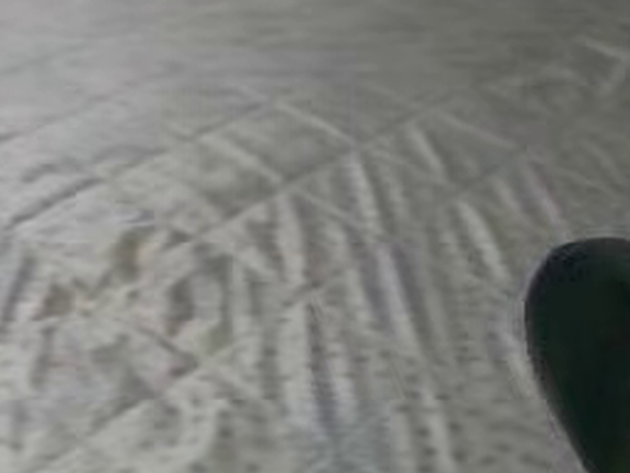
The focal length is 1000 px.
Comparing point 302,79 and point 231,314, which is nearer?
point 231,314

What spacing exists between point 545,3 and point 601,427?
1.096 m

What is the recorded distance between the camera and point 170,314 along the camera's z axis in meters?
0.630

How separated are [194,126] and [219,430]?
1.089 ft

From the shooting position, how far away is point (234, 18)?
995 mm

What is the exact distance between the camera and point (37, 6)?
961mm

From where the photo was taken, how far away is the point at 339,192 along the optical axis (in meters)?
0.772

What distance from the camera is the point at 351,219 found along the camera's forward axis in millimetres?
746

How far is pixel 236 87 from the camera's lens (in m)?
0.883

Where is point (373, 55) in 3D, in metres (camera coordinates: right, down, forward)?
(0.054, -0.175, 0.976)

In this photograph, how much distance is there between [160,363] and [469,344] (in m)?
0.197

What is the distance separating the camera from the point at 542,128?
2.966ft

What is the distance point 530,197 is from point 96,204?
1.106 ft

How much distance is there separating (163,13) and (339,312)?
1.495ft

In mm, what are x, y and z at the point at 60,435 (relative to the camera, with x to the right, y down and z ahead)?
(-140, 109, 538)

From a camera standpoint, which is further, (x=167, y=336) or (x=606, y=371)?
(x=167, y=336)

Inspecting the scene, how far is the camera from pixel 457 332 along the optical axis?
2.170ft

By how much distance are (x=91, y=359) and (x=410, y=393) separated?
190 millimetres

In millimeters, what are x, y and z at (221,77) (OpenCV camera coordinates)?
(-85, -144, 896)

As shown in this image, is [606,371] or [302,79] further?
[302,79]

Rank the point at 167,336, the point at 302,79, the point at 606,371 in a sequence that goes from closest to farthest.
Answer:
the point at 606,371 → the point at 167,336 → the point at 302,79

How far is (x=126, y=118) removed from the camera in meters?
0.814

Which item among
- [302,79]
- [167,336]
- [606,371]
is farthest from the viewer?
[302,79]
